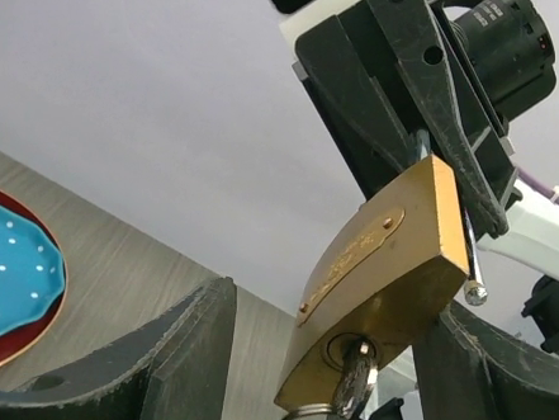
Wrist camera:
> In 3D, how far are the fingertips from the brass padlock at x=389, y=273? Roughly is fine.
4 centimetres
